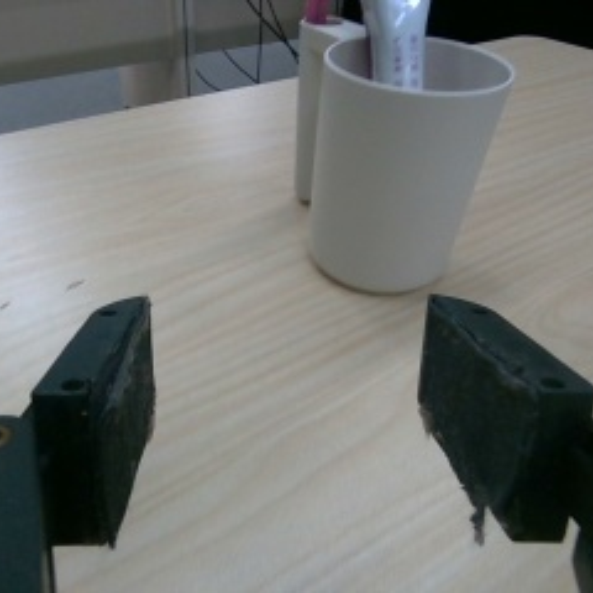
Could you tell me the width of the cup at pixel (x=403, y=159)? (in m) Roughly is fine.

0.07 m

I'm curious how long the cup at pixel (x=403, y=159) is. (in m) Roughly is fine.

0.12 m

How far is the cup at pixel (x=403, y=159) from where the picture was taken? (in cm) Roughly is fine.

21 cm

